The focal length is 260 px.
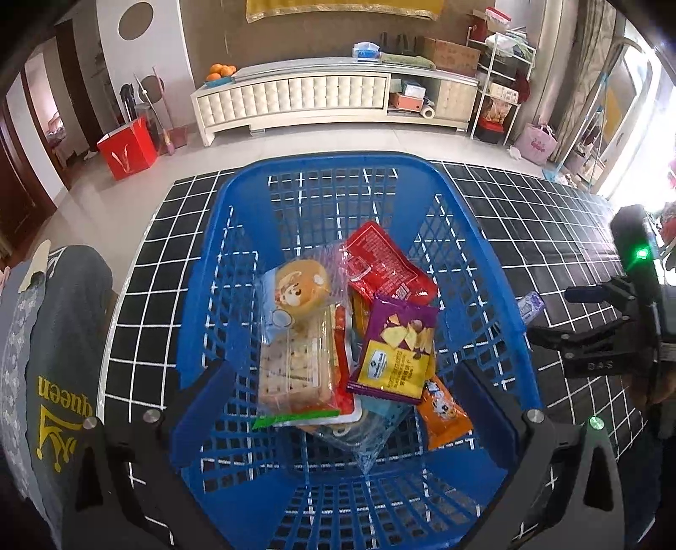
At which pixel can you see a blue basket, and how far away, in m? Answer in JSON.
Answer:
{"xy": [237, 237], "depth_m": 0.183}

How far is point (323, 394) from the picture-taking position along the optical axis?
0.156 metres

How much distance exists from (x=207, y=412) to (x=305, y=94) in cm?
153.5

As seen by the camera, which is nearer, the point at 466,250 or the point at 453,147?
the point at 466,250

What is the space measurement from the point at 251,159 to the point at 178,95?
938mm

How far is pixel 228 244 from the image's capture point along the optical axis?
0.551 ft

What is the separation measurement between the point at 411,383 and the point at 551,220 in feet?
1.409

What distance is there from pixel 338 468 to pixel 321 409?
0.266 feet

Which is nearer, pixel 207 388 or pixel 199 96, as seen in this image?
pixel 207 388

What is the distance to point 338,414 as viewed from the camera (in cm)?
15.5

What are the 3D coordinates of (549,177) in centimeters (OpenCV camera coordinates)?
(139.0, -71.2, 121.5)

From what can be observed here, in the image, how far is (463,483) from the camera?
0.113 metres

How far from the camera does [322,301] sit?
0.572 ft

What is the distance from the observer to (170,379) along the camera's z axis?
0.213 m

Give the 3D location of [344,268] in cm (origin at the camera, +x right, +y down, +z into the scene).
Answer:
(0.2, -1.2, 19.4)

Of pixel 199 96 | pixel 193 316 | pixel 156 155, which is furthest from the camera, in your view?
pixel 156 155

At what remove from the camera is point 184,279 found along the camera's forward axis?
277 millimetres

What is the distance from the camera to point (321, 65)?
1.006m
